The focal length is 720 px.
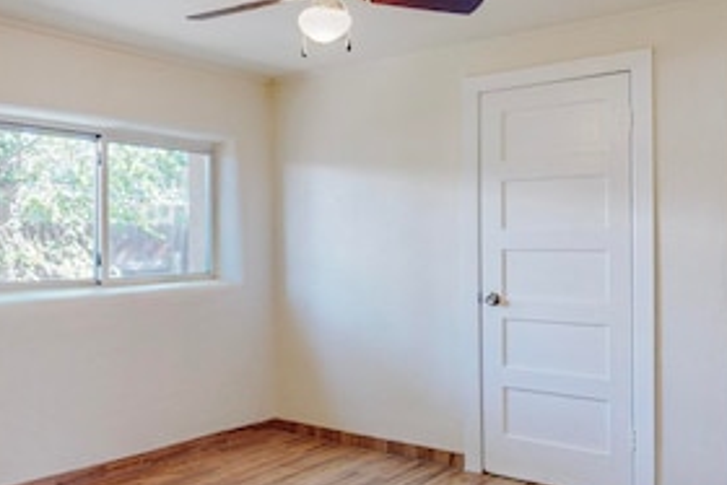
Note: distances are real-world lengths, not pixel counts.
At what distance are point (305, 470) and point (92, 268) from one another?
1681mm

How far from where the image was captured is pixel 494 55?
411 centimetres

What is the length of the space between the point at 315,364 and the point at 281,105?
1.79m

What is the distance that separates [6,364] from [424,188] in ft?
8.24

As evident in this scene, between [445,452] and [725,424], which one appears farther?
[445,452]

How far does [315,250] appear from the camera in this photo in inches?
190

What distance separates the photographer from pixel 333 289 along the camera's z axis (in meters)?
4.76

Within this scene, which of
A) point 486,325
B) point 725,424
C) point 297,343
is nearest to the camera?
point 725,424

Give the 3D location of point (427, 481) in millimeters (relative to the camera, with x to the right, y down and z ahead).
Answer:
(323, 1305, 4036)

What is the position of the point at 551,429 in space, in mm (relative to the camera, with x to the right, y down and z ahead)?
(969, 988, 3981)

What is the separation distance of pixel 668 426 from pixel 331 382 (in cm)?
202

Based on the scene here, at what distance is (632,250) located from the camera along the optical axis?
3718mm

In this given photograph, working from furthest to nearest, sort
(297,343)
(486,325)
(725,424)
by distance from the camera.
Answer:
(297,343), (486,325), (725,424)

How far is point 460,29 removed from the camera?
3.90 m

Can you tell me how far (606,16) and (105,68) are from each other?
2.65 m

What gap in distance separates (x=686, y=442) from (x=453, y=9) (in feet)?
7.65

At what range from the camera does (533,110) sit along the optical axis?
401cm

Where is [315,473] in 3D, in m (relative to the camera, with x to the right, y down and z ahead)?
(-0.29, 1.30, 4.08)

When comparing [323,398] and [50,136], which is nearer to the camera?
[50,136]

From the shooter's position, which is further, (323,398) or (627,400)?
(323,398)

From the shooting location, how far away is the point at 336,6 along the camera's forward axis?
8.38 ft

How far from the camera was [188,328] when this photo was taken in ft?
14.5

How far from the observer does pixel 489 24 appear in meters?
3.84
